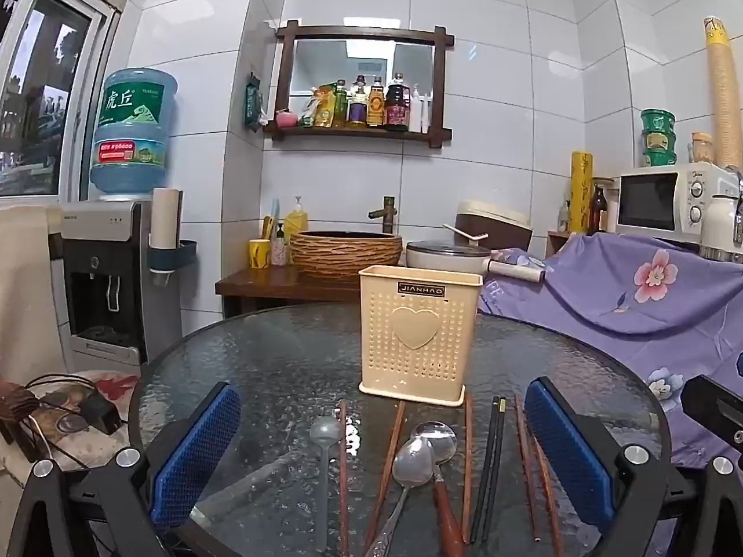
### If the camera image is displayed rotated a half-turn, which side, left or right, would the translucent spoon at (x=325, y=464) be on relative to the wooden-handled spoon at (x=443, y=487)?
(A) right
(B) left
(A)

### In a horizontally flipped copy of this photo, which side would the translucent spoon at (x=325, y=464) be on compared with the wooden-handled spoon at (x=443, y=487), right or left?
(A) right
(B) left
(A)

